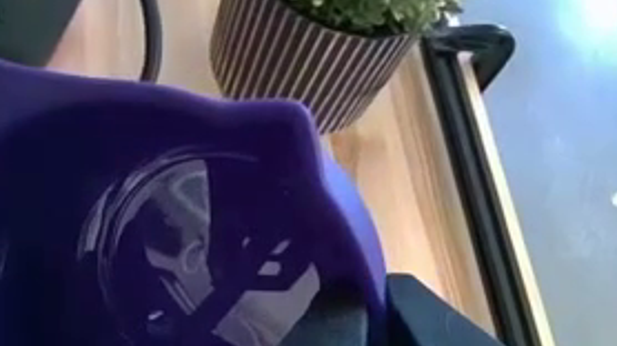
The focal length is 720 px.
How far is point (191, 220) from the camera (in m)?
0.121
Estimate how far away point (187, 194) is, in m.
0.120
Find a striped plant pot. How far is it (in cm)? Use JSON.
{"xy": [285, 58], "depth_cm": 44.7}
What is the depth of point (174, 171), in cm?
12.0
